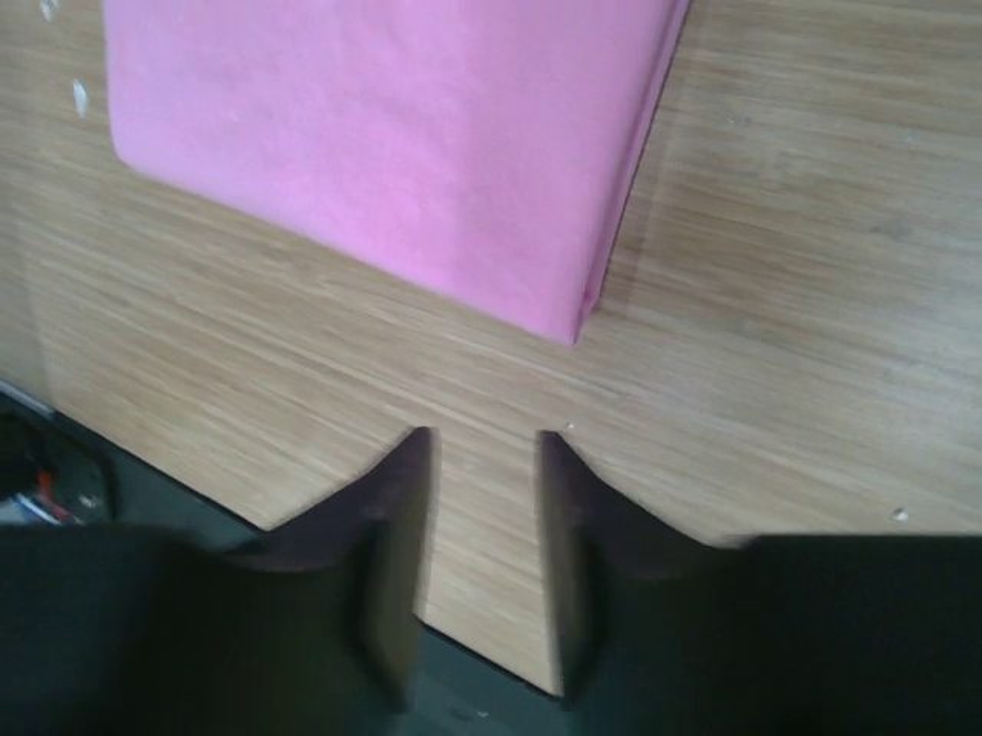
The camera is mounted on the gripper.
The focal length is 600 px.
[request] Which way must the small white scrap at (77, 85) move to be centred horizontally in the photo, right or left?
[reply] right
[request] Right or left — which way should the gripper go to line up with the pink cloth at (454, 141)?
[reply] left
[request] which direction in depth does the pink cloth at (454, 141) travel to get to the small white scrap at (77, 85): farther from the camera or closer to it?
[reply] farther
